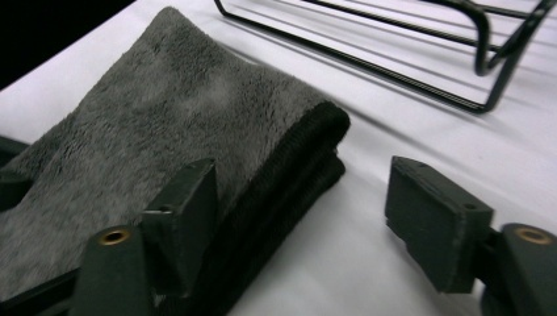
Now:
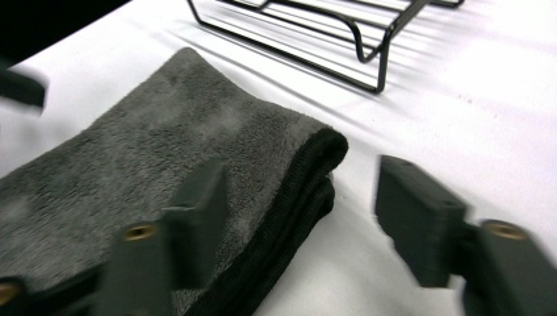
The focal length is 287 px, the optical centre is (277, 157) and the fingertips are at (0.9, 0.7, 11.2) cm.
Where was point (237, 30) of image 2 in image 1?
[272, 23]
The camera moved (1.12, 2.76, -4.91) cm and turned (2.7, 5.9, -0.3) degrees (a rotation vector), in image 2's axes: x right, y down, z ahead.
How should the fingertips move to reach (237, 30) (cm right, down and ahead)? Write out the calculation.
Match in image 1: (272, 23)
Lens distortion: small
With the camera's turn undone = (272, 23) rotated by (-2.7, -5.9, 0.3) degrees = (243, 38)
Shift in y = 38 − 30 = 8 px, too small to triangulate
Depth ≈ 25.8 cm
Right of the camera = (x − centre x) × depth ÷ focal length = (237 − 277) × 25.8 ÷ 287 = -3.6 cm
Down from the camera = (y − centre y) × depth ÷ focal length = (30 − 157) × 25.8 ÷ 287 = -11.4 cm
From the fingertips = (right, down, depth) − fingertips = (-3.6, -11.4, 25.8) − (0.9, 0.7, 11.2) = (-4.5, -12.1, 14.6) cm
Between the fingers? no
